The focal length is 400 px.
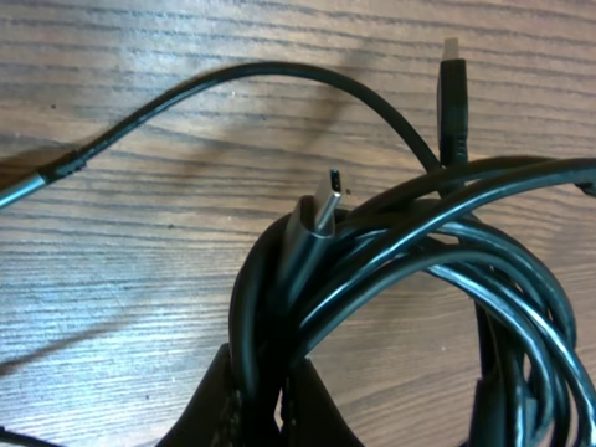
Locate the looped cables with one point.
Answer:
(417, 248)

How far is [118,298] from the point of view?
17.9 centimetres

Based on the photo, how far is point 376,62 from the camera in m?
0.195

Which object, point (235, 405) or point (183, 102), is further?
point (183, 102)

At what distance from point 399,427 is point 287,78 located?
27.1 cm

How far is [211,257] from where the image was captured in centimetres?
19.2

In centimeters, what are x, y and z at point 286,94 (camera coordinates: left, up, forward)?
(0.6, 5.8, 18.1)

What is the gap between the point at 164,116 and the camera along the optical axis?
0.526 ft

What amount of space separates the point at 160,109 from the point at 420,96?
0.132 meters

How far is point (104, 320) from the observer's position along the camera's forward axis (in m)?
0.180

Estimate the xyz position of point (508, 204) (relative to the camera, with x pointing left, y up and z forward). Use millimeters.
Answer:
(-139, 13, 276)

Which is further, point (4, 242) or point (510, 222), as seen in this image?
point (510, 222)

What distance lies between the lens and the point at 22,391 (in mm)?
174

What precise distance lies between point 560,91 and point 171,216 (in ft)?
0.807

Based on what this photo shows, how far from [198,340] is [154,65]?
0.134m

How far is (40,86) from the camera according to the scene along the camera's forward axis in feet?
0.453

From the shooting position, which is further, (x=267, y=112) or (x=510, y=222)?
(x=510, y=222)

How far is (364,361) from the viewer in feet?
0.881
